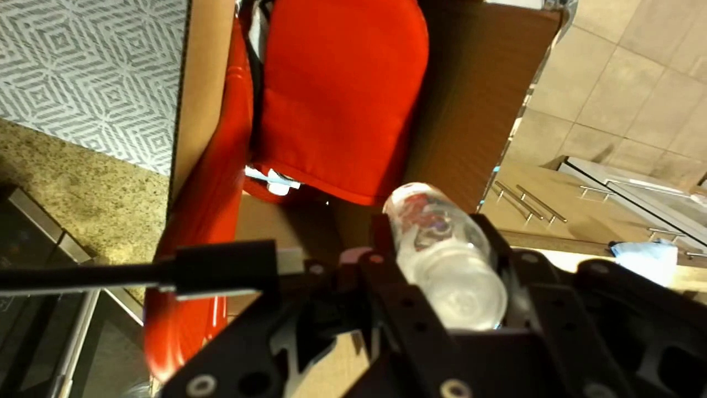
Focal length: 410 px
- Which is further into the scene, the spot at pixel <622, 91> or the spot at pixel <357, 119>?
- the spot at pixel <622, 91>
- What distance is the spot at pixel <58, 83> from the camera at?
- around 17.5 in
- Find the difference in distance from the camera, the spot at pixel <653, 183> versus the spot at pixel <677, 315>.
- around 82.7 in
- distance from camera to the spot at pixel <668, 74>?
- around 75.9 in
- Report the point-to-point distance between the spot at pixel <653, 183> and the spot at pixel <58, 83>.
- around 103.0 in
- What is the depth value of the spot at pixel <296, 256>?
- around 4.9 in
